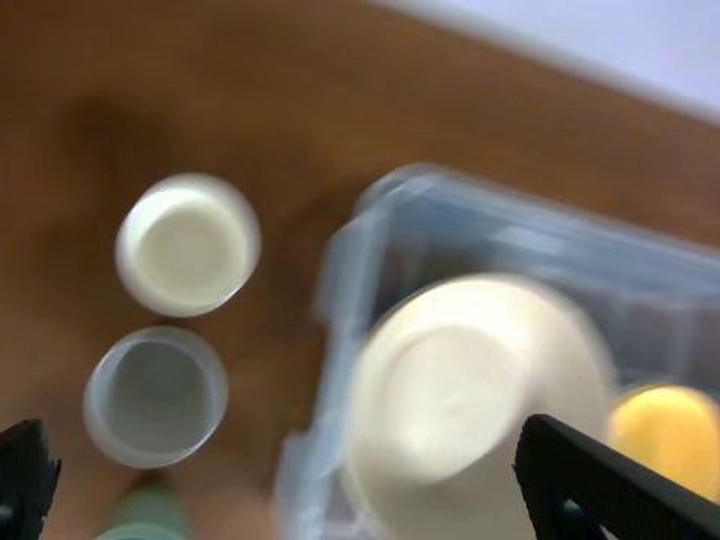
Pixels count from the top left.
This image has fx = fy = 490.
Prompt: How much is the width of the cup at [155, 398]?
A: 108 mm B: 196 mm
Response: A: 108 mm

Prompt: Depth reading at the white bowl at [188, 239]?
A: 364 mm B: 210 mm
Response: A: 364 mm

